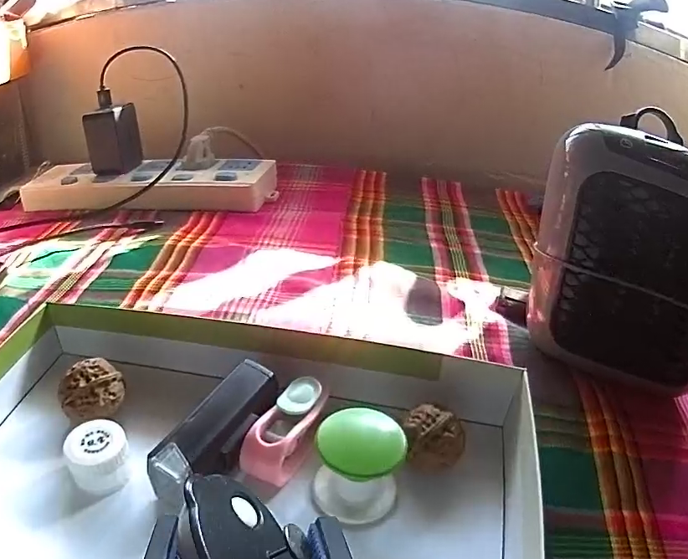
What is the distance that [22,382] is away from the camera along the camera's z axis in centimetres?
22.1

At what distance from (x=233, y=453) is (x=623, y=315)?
202mm

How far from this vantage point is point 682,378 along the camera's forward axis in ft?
0.773

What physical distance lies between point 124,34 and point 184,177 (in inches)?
10.09

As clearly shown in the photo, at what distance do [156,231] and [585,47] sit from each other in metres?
0.462

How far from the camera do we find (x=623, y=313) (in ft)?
0.783

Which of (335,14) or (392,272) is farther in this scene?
(335,14)

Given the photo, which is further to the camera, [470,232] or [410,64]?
[410,64]

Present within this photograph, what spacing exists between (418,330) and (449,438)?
0.340 feet

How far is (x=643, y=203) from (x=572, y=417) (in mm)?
112

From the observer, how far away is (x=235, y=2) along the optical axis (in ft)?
1.657

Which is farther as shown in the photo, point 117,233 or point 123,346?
point 117,233

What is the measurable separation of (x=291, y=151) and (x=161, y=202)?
0.184 m

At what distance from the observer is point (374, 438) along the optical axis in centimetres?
17.7

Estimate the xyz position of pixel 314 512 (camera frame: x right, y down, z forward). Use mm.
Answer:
(-10, 88, 181)

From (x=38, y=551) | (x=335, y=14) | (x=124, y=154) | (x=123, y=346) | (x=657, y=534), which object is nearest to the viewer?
(x=38, y=551)

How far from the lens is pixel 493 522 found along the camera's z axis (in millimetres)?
182

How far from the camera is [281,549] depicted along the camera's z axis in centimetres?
9.9

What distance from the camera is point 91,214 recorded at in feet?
1.430

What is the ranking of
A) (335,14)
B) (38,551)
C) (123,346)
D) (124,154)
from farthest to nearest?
(335,14)
(124,154)
(123,346)
(38,551)

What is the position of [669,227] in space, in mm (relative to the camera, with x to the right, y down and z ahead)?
(158, -35, 215)

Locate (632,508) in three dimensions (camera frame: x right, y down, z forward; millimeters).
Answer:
(137, 91, 192)

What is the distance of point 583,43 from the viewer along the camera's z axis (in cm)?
46.0
